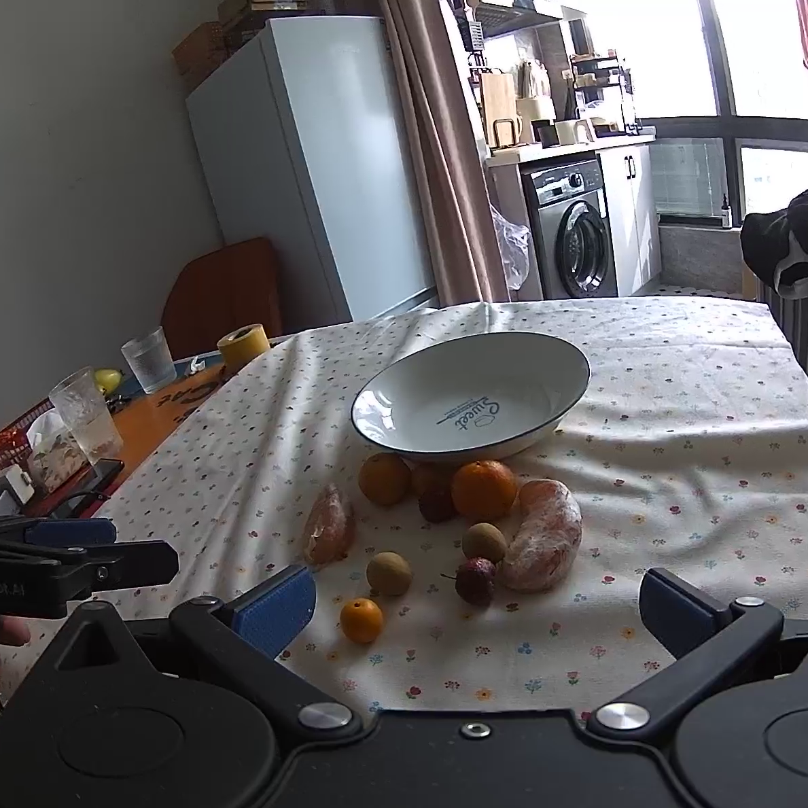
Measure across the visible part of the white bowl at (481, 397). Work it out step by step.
True size ≈ 19.9 cm
Opposite edges: (351, 411), (587, 385)
Apparent size = sqrt((587 - 351)^2 + (411 - 385)^2) = 237 px
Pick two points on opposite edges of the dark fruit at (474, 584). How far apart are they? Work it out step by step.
True size ≈ 2.7 cm
Opposite edges: (472, 604), (477, 557)
Apparent size = sqrt((477 - 472)^2 + (604 - 557)^2) = 47 px
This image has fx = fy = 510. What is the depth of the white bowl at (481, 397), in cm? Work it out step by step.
Depth = focal length * true size / apparent size = 510 * 19.9 / 237 = 42.8 cm
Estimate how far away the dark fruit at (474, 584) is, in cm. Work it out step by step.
Depth = focal length * true size / apparent size = 510 * 2.7 / 47 = 29.3 cm
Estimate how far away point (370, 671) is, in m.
0.25
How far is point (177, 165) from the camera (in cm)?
116.6
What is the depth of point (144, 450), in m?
0.56
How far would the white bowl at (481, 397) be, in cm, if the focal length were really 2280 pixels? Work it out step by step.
Depth = focal length * true size / apparent size = 2280 * 19.9 / 237 = 191.4 cm
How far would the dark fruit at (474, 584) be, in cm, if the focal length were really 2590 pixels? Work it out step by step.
Depth = focal length * true size / apparent size = 2590 * 2.7 / 47 = 148.8 cm
